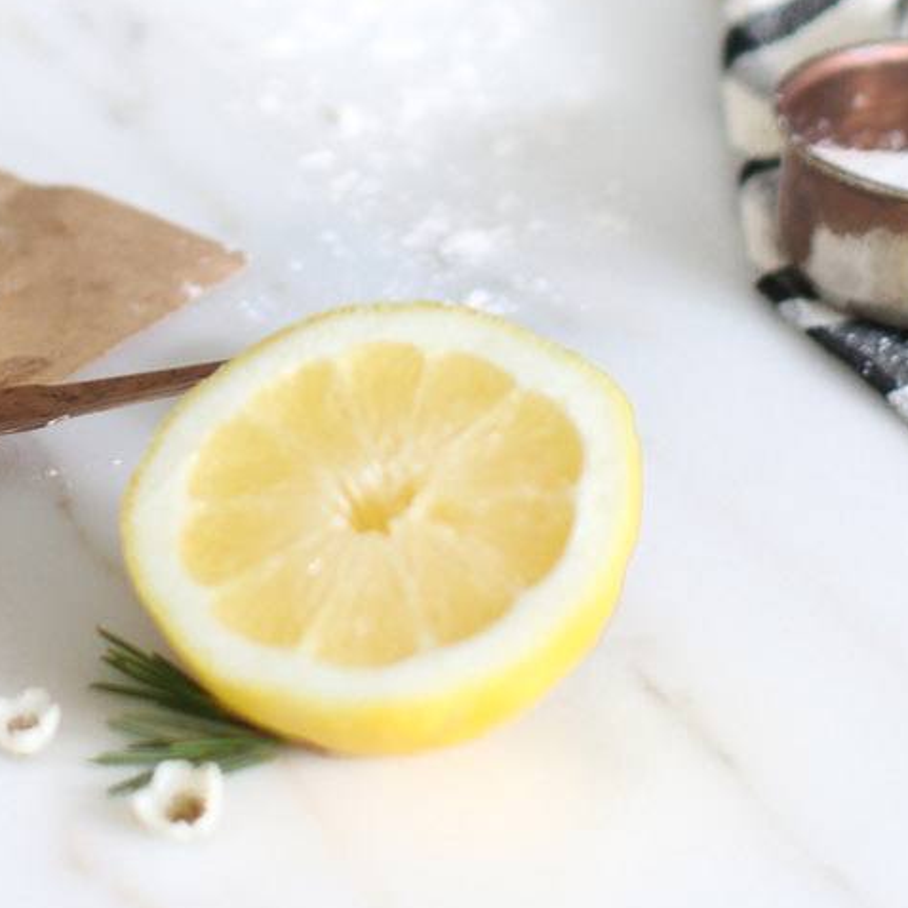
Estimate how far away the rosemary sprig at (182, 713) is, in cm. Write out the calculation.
Edge pixels: (99, 754), (277, 754)
True size ≈ 2.4 cm
Size in the image = 277 - 99 = 178 px
Focal length ≈ 5380 px
Depth = focal length * true size / size in the image = 5380 * 2.4 / 178 = 72.5 cm
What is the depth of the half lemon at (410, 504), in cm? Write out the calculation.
Edge pixels: (121, 530), (639, 530)
True size ≈ 7.1 cm
Size in the image = 639 - 121 = 518 px
Depth = focal length * true size / size in the image = 5380 * 7.1 / 518 = 73.7 cm
